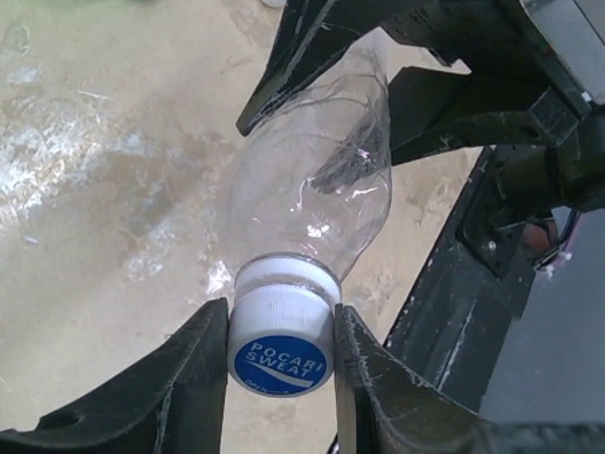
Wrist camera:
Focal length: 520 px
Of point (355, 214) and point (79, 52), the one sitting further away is point (79, 52).
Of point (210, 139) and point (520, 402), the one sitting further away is point (520, 402).
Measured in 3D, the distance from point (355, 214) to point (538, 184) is 39.2 centimeters.
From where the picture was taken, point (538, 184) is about 49.8 centimeters away.
